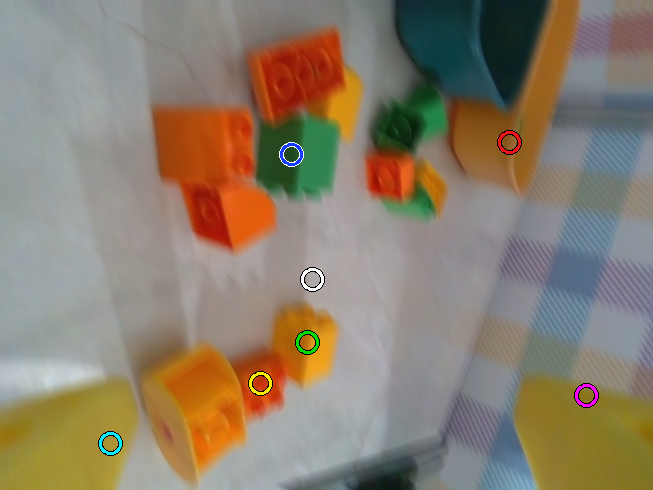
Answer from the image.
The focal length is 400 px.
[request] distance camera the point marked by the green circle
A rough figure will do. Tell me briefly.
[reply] About 26 cm from the camera.
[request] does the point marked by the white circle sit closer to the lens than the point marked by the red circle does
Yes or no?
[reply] yes
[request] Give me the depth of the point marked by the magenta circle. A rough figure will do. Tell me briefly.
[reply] Close to 8 cm.
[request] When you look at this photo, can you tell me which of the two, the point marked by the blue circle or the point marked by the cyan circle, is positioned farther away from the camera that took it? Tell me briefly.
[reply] It's the point marked by the blue circle.
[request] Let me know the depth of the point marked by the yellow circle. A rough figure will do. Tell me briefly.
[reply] About 24 cm from the camera.
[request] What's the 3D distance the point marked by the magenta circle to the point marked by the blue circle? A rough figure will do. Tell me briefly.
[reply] Close to 17 cm.
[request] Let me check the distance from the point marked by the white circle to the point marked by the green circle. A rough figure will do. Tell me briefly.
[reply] 5 cm
